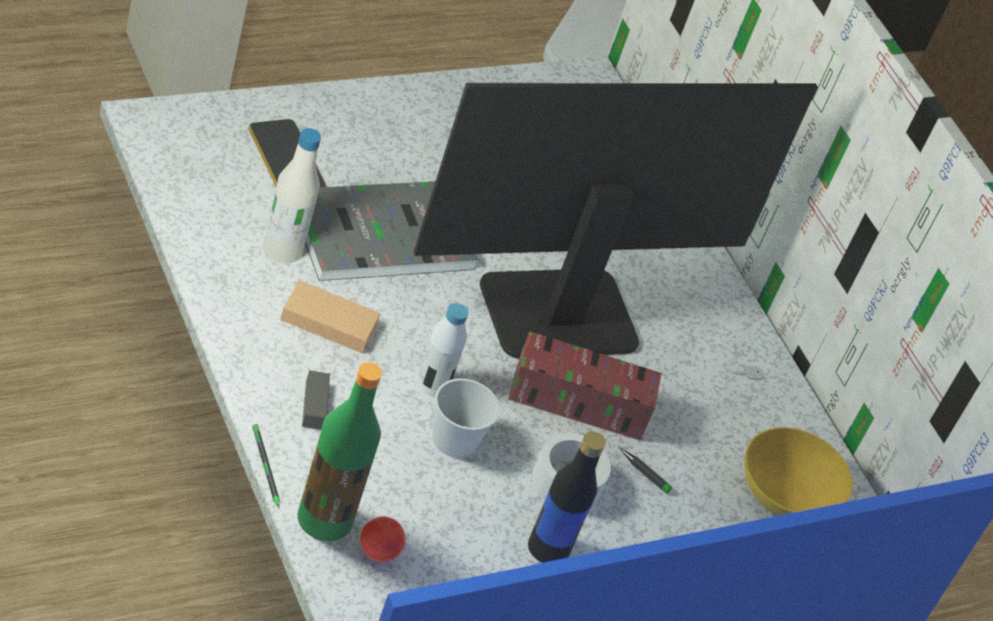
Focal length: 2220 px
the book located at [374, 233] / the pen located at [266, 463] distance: 0.48 m
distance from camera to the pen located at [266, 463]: 2.99 m
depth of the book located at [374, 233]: 3.32 m
